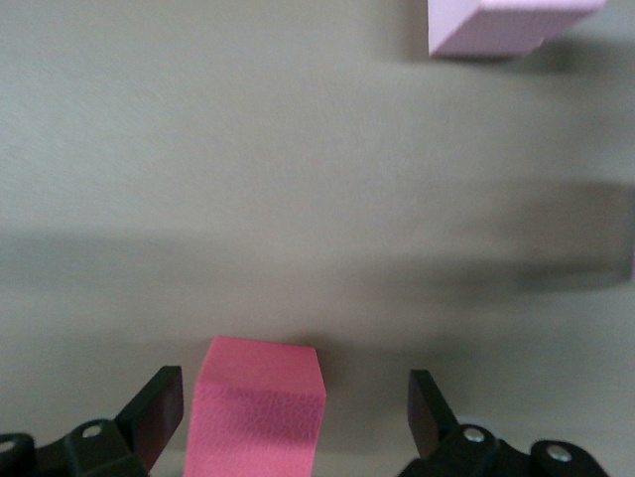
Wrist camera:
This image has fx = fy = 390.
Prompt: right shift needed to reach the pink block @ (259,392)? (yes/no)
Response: No.

